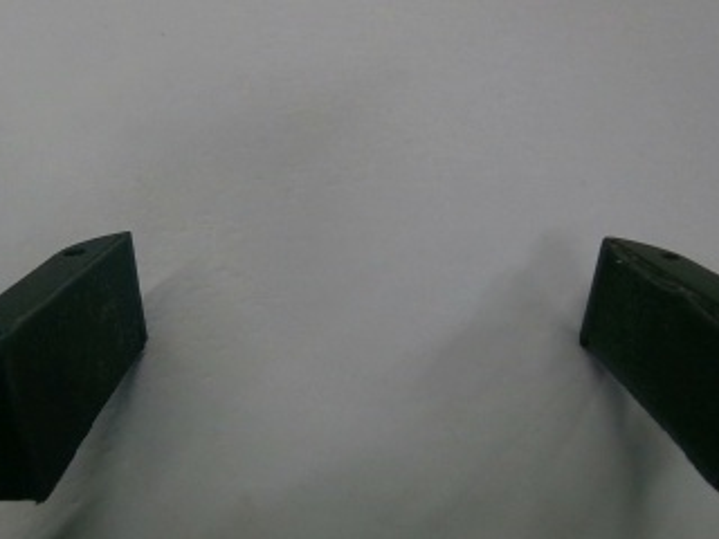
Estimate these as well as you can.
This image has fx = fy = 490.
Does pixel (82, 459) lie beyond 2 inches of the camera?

Yes.

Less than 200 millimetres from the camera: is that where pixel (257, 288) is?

Yes.

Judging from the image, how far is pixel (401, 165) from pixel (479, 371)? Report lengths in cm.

About 5.2 centimetres, straight-line.

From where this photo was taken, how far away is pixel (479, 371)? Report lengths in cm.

Close to 9.9 centimetres.

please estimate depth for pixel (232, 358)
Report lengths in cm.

Pixel (232, 358) sits about 9.6 centimetres away.

